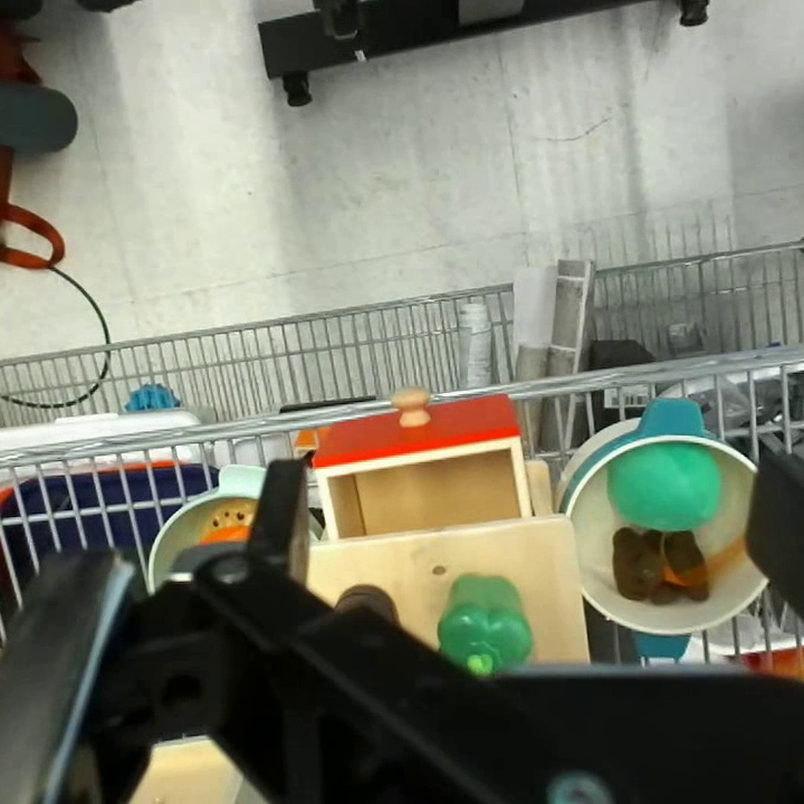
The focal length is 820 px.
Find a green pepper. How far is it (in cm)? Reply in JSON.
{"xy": [484, 629], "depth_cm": 38.9}
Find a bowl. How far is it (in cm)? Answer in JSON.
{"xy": [672, 426], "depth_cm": 46.8}
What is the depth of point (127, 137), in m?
1.218
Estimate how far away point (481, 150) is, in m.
1.180
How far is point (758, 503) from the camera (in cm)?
15.9
